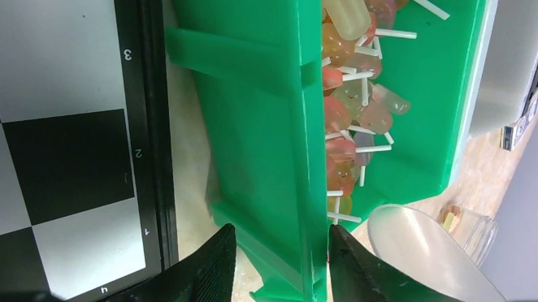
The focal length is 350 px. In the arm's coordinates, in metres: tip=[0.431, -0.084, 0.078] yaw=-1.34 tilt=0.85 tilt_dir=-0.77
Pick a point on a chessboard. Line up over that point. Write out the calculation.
Chessboard: pixel (45, 221)
Spot straight below the gripper: (283, 233)
Offset right in the image ≈ -0.075 m
Offset up in the image ≈ 0.021 m
Image right, in the arm's axes = (cos(yaw), sin(yaw)) = (cos(-1.34), sin(-1.34)) = (0.229, -0.973)
Image up, in the arm's axes = (-sin(yaw), cos(yaw)) = (0.973, 0.229)
Move = offset right × image right + offset up × image up = -0.075 × (0.229, -0.973) + 0.021 × (0.973, 0.229) = (0.003, 0.078) m
Target = tip + move = (0.431, -0.084) + (0.003, 0.078) = (0.434, -0.006) m
Distance to move = √(0.003² + 0.078²) = 0.078 m
Lined up before the move (within 0.02 m)? 0.078 ≥ 0.02, so no
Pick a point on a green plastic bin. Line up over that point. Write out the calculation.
Green plastic bin: pixel (245, 40)
Spot straight below the gripper: (283, 233)
Offset right in the image ≈ -0.018 m
Offset up in the image ≈ 0.077 m
Image right, in the arm's axes = (cos(yaw), sin(yaw)) = (cos(-1.34), sin(-1.34)) = (0.229, -0.973)
Image up, in the arm's axes = (-sin(yaw), cos(yaw)) = (0.973, 0.229)
Move = offset right × image right + offset up × image up = -0.018 × (0.229, -0.973) + 0.077 × (0.973, 0.229) = (0.071, 0.035) m
Target = tip + move = (0.431, -0.084) + (0.071, 0.035) = (0.502, -0.049) m
Distance to move = √(0.071² + 0.035²) = 0.079 m
Lined up before the move (within 0.02 m)? 0.079 ≥ 0.02, so no
